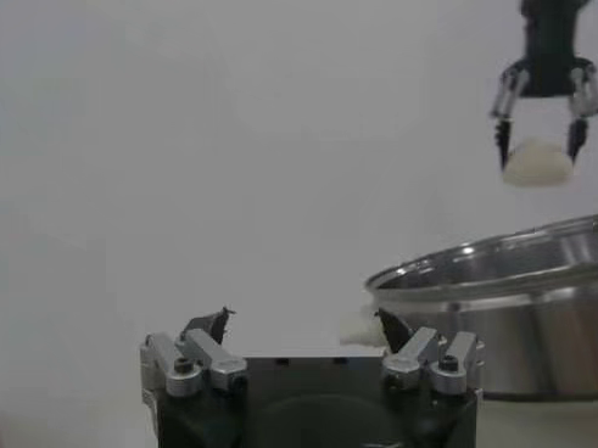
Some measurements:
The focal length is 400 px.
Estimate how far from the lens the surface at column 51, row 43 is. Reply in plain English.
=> The estimated depth of the surface at column 51, row 43 from the camera is 0.583 m.
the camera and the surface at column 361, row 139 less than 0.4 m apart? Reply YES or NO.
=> NO
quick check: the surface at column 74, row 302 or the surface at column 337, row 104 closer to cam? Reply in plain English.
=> Of the surface at column 74, row 302 and the surface at column 337, row 104, the one in front from the camera's view is the surface at column 74, row 302.
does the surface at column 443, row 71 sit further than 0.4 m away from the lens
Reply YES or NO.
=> YES
